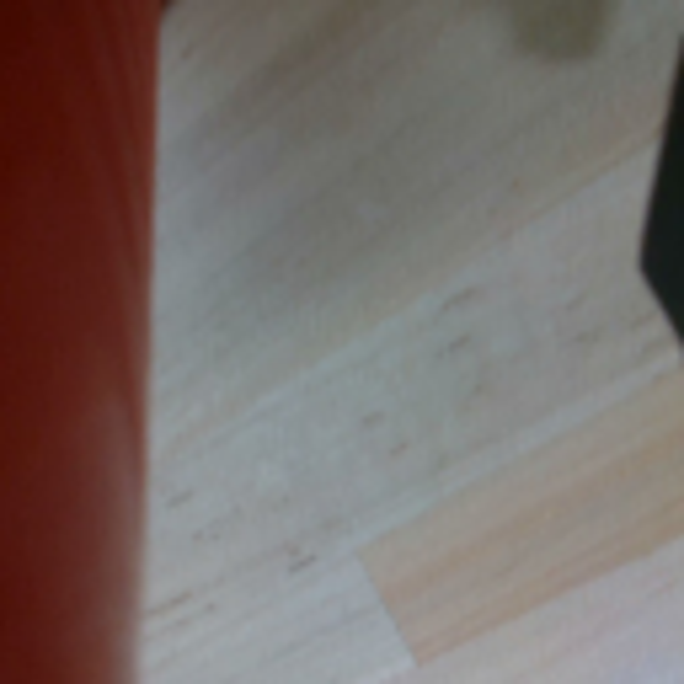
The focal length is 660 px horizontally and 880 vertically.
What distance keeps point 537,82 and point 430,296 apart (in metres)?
0.028

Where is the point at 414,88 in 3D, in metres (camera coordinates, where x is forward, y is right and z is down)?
(0.090, 0.010, -0.026)

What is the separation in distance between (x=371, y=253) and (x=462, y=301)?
16 millimetres

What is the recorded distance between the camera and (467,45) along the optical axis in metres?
0.087

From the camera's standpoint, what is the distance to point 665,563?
0.444 ft

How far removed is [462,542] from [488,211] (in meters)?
0.055

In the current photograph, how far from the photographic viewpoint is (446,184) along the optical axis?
3.79 inches

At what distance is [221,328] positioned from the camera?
10.6 cm

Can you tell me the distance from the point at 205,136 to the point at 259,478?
0.165ft

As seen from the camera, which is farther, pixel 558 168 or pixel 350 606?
pixel 350 606

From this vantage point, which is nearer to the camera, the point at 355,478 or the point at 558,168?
the point at 558,168

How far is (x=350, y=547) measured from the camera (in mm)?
131

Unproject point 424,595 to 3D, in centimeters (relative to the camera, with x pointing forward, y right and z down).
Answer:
(13.8, 1.7, 4.0)

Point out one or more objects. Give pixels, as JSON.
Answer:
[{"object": "cup", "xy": [66, 350]}]

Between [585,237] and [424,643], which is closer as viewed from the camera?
[585,237]

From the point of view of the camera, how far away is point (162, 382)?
111 millimetres

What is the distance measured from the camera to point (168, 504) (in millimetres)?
124

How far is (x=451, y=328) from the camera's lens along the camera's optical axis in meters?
0.107
